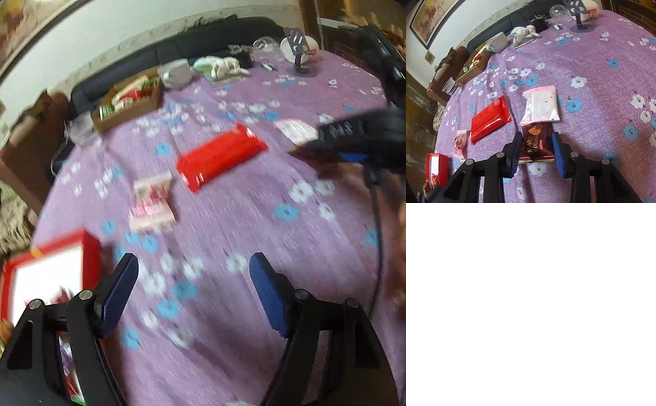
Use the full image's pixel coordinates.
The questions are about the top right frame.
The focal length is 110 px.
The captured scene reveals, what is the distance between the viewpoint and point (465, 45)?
1403 millimetres

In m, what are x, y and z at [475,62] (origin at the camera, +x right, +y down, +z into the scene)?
(-0.276, -0.192, 0.448)

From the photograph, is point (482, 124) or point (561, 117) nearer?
point (561, 117)

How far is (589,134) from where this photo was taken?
0.108 metres

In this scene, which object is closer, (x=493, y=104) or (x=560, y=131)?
(x=560, y=131)

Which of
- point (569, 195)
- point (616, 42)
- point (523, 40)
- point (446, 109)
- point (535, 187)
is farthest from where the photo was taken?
point (446, 109)

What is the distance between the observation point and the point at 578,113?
13.0cm

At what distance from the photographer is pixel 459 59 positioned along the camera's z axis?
125.7cm

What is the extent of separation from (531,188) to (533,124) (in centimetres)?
8.5

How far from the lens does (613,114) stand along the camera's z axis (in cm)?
10.4

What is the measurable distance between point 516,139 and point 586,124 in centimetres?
8.5

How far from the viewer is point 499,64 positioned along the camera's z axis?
0.320 metres

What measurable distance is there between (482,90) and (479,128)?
5.07 inches

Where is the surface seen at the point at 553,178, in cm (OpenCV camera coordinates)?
(2.5, 9.1, 9.9)

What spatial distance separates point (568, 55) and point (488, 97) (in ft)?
0.666

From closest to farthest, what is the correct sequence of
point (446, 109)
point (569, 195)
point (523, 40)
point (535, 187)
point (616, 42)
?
point (569, 195) → point (535, 187) → point (616, 42) → point (523, 40) → point (446, 109)

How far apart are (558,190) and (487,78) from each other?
0.305m

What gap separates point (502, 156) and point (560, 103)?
10.9 centimetres

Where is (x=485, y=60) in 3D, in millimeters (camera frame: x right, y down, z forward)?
(-182, -165, 382)

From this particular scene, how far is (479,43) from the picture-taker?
4.005ft

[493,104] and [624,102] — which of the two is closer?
[624,102]

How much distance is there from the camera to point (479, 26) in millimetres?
1186

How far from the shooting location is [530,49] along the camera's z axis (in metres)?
0.284
